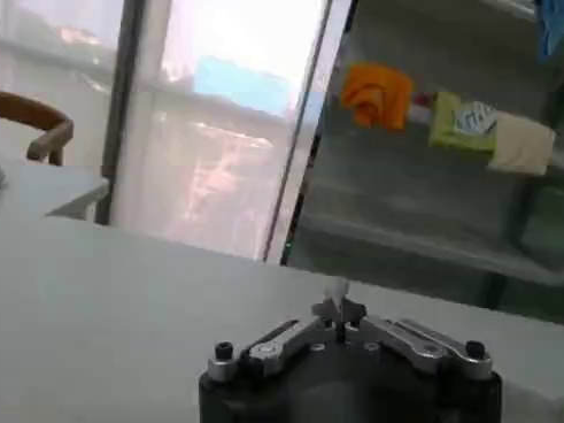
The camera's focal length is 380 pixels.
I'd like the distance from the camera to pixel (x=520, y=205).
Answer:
Depth: 143.0 cm.
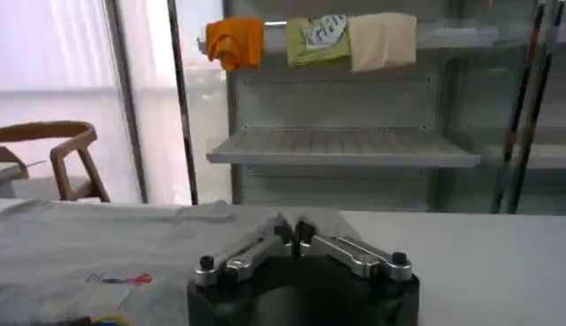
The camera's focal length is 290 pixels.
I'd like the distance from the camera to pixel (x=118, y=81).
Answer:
Depth: 165.2 cm.
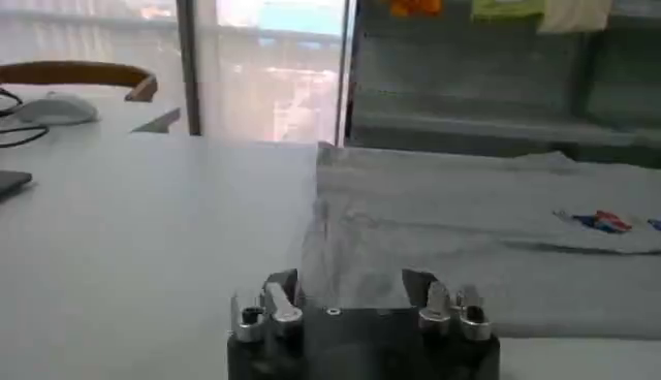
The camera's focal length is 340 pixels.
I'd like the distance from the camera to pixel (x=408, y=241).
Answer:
Depth: 28.7 cm.
